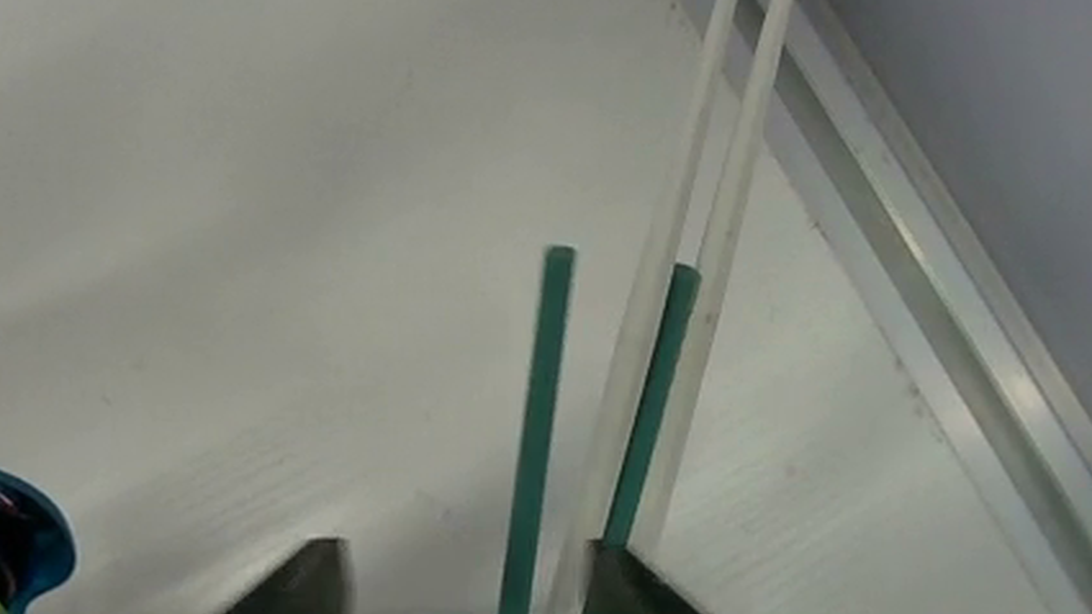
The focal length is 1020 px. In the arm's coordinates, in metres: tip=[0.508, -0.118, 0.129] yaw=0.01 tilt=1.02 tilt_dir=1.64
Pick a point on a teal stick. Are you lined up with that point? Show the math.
Teal stick: pixel (530, 484)
Going straight down, the gripper lands at: (516, 572)
Error right in the picture ≈ 0.003 m
Error up in the picture ≈ 0.023 m
Picture right, in the arm's axes = (cos(yaw), sin(yaw)) = (cos(0.01), sin(0.01)) = (1.000, 0.010)
Picture up, in the arm's axes = (-sin(yaw), cos(yaw)) = (-0.010, 1.000)
Move = error right × picture right + error up × picture up = 0.003 × (1.000, 0.010) + 0.023 × (-0.010, 1.000) = (0.003, 0.023) m
Goal = tip + move = (0.508, -0.118) + (0.003, 0.023) = (0.511, -0.095) m
Distance to move = √(0.003² + 0.023²) = 0.023 m
Lined up (within 0.02 m)? 0.023 ≥ 0.02, so no
